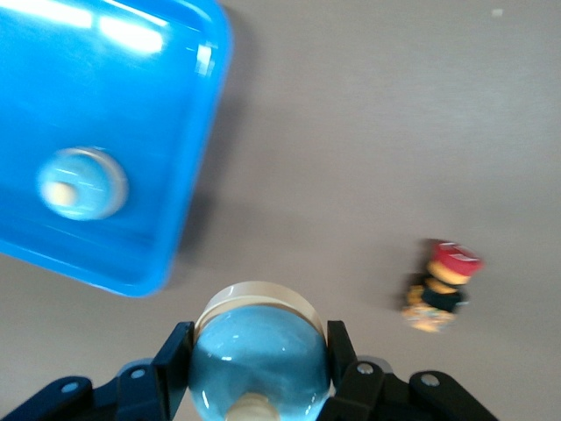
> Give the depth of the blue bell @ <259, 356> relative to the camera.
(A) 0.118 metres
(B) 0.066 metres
A
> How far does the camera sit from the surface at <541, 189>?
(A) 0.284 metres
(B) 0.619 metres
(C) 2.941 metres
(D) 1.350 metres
A
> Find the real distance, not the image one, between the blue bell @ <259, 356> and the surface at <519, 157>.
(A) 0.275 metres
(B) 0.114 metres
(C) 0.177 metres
A
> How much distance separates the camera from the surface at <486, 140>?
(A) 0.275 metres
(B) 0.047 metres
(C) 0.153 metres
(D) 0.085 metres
A
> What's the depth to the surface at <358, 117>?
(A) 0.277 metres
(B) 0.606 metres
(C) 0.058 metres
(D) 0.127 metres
A
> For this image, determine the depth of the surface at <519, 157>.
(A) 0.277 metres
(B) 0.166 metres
A
